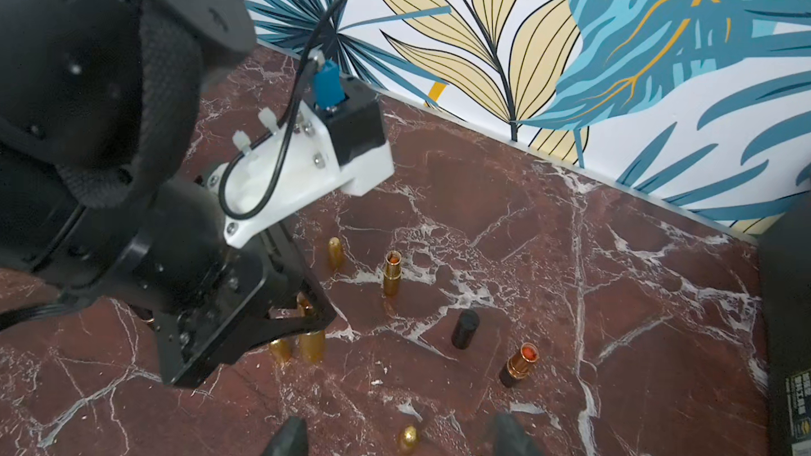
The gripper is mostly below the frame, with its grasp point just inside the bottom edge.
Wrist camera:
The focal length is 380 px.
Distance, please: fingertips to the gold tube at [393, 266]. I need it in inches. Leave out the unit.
11.6
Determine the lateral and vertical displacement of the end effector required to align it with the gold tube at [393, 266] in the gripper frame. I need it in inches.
left by 0.3, down by 5.0
